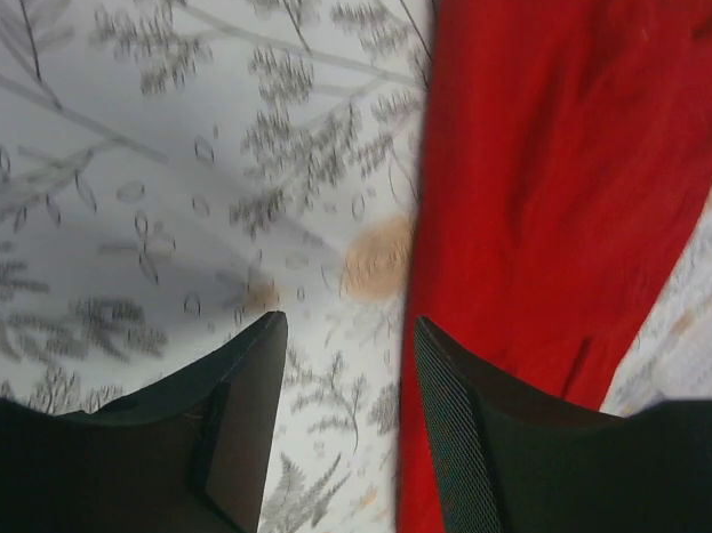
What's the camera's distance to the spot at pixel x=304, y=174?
Around 14 cm.

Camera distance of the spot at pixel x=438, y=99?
Around 14 cm.

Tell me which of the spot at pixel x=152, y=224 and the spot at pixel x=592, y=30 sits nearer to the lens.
The spot at pixel x=152, y=224.

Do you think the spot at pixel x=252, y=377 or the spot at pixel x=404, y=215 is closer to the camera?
The spot at pixel x=252, y=377.

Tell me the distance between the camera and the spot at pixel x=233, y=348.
Around 11 cm.

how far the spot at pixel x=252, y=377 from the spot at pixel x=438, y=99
Around 10 cm.

